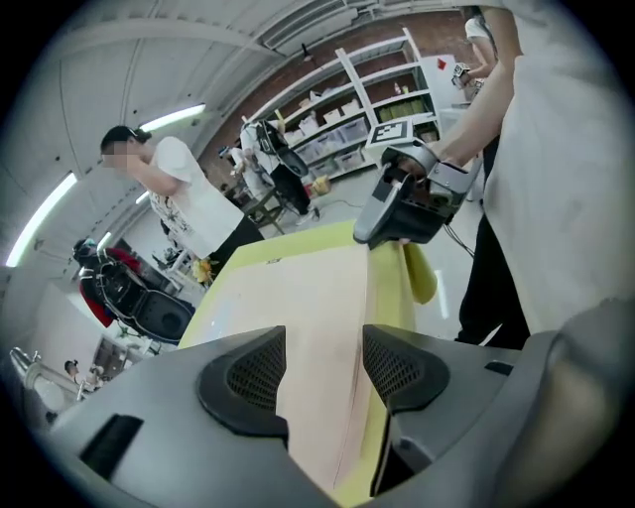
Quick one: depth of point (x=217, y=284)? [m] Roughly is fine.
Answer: Depth: 0.47 meters.
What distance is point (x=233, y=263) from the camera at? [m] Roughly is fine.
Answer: Maybe 0.51 meters.
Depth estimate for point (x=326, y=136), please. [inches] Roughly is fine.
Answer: Somewhere near 81 inches.
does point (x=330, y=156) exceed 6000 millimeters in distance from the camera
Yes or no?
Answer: No.
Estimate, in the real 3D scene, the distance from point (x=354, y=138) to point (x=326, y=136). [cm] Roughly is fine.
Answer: I get 45 centimeters.
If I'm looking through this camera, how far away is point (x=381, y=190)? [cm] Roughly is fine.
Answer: 16 centimeters.
